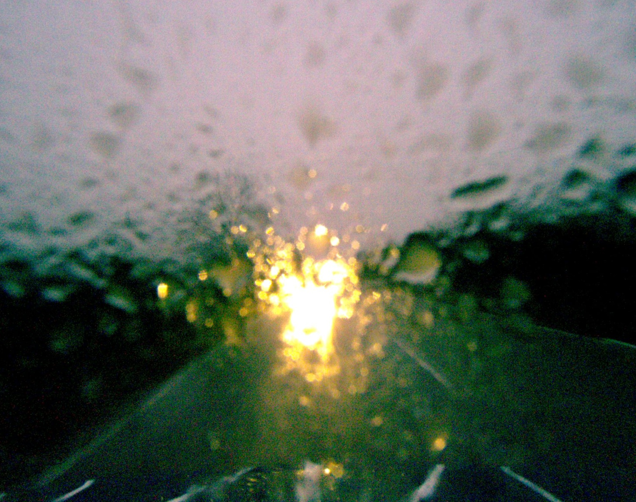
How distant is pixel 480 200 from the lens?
2639cm

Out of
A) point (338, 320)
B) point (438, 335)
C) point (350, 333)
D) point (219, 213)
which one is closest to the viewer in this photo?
point (438, 335)

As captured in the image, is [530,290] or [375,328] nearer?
[375,328]

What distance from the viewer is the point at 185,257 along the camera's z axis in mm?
35539

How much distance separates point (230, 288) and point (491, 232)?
56.0 ft

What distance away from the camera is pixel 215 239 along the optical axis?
35223 millimetres

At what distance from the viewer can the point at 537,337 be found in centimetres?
876

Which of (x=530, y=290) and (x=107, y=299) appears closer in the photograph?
(x=107, y=299)

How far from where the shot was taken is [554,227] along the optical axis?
1987 cm

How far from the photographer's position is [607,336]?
8428 mm

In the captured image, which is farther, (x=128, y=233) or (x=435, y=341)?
(x=128, y=233)

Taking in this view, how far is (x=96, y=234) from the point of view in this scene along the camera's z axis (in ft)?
35.8

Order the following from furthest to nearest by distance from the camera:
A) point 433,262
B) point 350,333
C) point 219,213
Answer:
1. point 219,213
2. point 433,262
3. point 350,333

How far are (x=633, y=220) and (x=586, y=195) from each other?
5945mm

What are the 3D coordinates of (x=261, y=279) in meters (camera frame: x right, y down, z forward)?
(-7.85, 4.03, 50.75)

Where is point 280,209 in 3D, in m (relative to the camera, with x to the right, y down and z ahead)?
(-4.09, -4.29, 40.27)

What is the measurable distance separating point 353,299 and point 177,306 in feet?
36.8

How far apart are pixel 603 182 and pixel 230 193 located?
100ft

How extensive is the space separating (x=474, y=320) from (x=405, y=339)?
4.02 metres

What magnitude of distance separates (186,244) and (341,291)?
14.3m

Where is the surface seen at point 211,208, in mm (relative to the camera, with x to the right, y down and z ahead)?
(-9616, -3762, 33891)

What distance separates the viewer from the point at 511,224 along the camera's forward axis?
22.7m

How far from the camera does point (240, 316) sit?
554 inches
